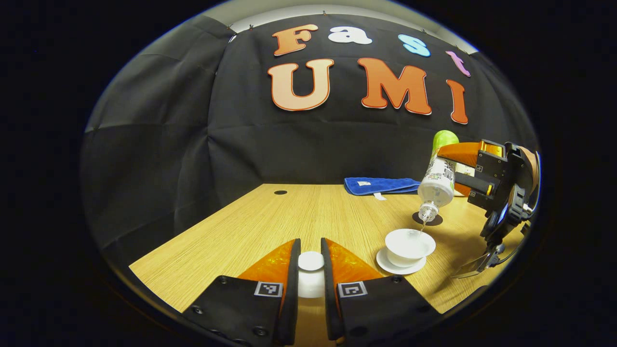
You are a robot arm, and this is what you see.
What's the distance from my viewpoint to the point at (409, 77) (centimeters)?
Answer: 43.4 cm
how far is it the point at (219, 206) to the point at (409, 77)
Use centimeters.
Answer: 116.8 cm
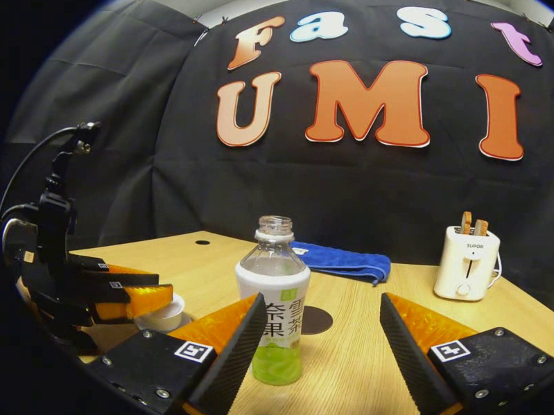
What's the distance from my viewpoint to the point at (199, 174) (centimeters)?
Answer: 80.3 cm
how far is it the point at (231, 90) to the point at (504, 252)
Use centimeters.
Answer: 104.5 cm
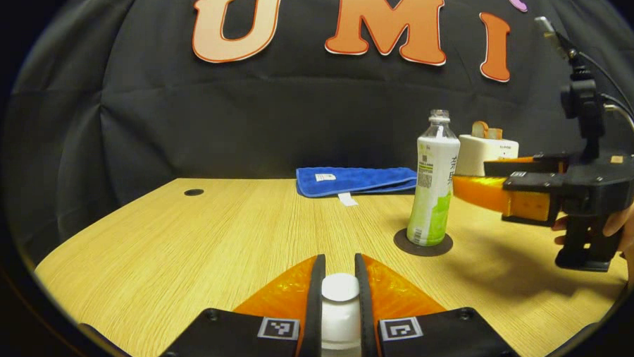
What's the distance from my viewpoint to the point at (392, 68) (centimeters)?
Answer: 49.3 cm
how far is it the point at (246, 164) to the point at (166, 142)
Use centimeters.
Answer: 27.0 cm
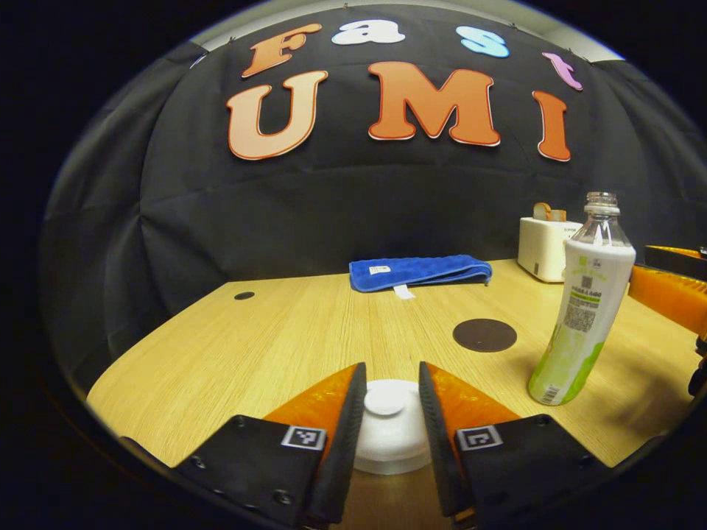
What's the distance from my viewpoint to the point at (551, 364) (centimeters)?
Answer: 12.8 cm
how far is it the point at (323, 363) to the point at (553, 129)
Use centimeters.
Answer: 82.1 cm
